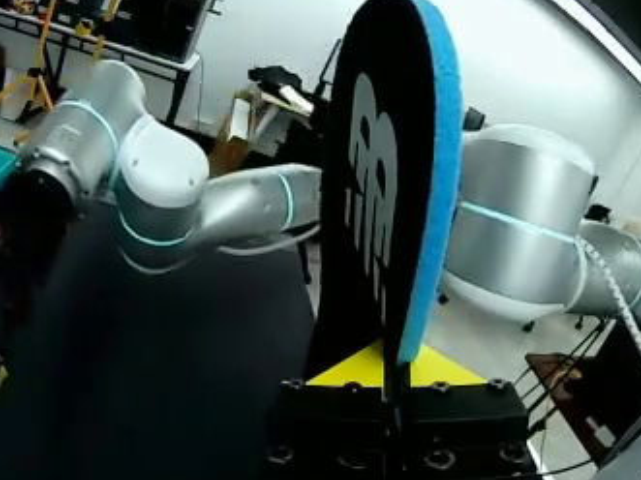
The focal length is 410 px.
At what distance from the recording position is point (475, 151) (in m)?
0.353

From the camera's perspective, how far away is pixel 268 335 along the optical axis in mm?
791

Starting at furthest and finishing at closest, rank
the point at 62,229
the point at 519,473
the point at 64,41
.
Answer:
the point at 64,41 → the point at 62,229 → the point at 519,473

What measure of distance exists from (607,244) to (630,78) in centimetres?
481.2

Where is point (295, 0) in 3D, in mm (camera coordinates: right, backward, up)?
(-256, -2695, 1762)

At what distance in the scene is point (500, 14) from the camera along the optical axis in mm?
2957

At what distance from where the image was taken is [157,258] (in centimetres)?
42.6

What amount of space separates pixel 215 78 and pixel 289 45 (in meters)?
0.625

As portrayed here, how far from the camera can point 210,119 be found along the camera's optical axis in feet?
10.211

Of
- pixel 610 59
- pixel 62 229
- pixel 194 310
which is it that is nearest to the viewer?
pixel 62 229

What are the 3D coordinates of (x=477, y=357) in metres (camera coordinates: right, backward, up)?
(0.935, -2.334, -0.750)

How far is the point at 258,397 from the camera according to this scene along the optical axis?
65.0 centimetres

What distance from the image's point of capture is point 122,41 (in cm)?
226.3

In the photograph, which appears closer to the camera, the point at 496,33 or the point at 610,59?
the point at 496,33

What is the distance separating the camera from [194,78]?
290.1 cm

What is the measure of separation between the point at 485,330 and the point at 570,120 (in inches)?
102.81

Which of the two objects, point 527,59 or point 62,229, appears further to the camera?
point 527,59

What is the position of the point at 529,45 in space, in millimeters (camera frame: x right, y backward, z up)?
(1913, -3139, 1807)

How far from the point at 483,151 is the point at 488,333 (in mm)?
2593

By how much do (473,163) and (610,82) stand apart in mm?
4657

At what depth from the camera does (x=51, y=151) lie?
0.309 metres

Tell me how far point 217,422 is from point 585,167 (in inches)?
23.41
